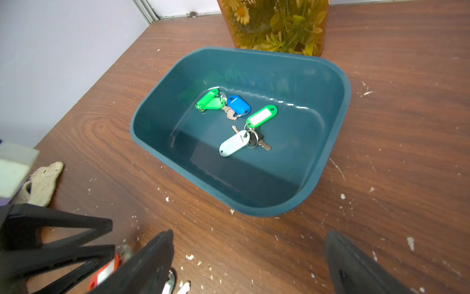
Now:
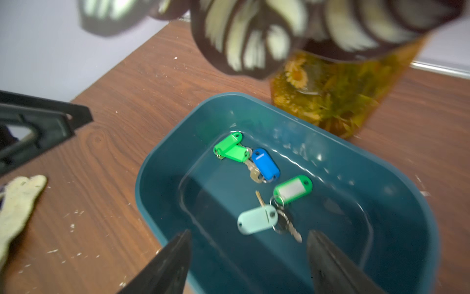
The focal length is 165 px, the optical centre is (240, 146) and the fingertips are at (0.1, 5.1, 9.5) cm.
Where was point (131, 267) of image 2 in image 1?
[139, 203]
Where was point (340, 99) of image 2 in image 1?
[289, 33]
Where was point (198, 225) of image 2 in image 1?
[188, 161]
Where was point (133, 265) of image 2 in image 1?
[141, 202]
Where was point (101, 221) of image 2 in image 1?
[111, 180]
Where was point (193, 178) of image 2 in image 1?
[181, 130]
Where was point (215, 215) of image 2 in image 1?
[201, 151]
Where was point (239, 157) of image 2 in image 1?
[217, 105]
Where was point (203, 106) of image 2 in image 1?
[177, 66]
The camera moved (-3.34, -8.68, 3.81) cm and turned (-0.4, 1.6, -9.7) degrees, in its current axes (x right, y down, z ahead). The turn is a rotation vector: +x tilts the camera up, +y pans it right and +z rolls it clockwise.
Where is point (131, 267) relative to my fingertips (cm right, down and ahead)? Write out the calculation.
Same point in image 1: (139, 203)
Lens distortion: small
Corrected for the turn = (139, 203) rotated by (0.4, -1.6, 9.7) degrees = (125, 184)
Parallax in y = 184 − 267 = -83 px
Pixels from centre = 184 − 146 = 38 px
Depth = (focal length × move down − pixels from centre × move ahead) / parallax = (165 × (-8.68) − 38 × 3.81) / (-83) = (-1432.2 − 144.78) / (-83) = -1576.98 / (-83) = 19.0 cm
Right of the camera ≈ -12.7 cm
Down from the camera ≈ 13.0 cm
Offset = (right, down, depth) − fingertips = (-12.7, 13.0, 19.0) − (0.1, 5.1, 9.5) = (-12.8, 7.9, 9.5) cm
Between the fingers? no
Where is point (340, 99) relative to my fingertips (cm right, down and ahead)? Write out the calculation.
Same point in image 1: (289, 33)
Lens distortion: small, but non-square pixels can throw off triangulation
Estimated depth ≈ 18.0 cm
Right of the camera ≈ 10.8 cm
Down from the camera ≈ -4.8 cm
Offset = (right, down, depth) − fingertips = (10.8, -4.8, 18.0) − (0.1, 5.1, 9.5) = (10.7, -9.9, 8.5) cm
Between the fingers? no
